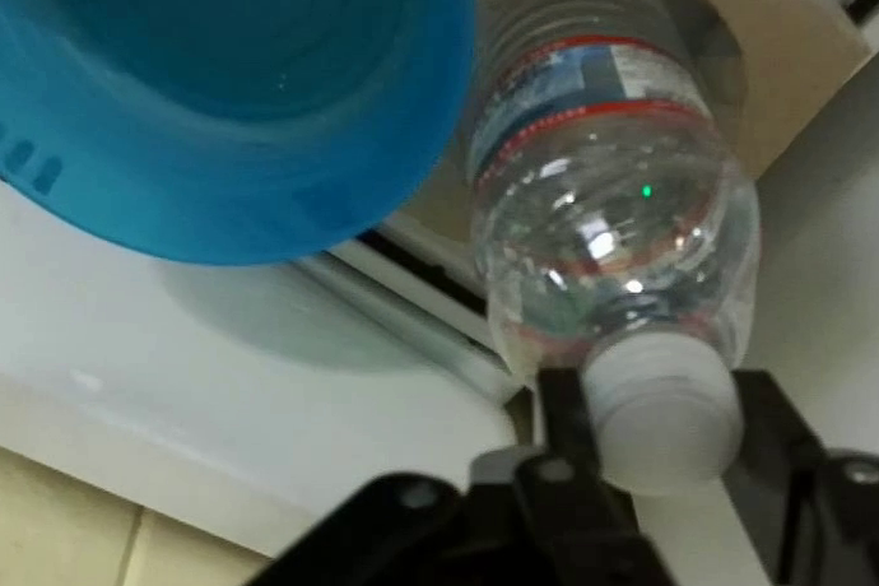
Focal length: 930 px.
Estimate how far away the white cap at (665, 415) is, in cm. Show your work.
True span: about 2.9 cm
Endpoints: (647, 331), (683, 495)
Span in pixels = sqrt((683 - 647)^2 + (495 - 331)^2) = 168 px
Distance from the camera = focal length * true span / span in pixels = 930 * 2.9 / 168 = 16.1 cm
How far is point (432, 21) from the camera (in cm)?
21.2
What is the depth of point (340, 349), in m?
0.39
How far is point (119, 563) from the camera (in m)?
0.32
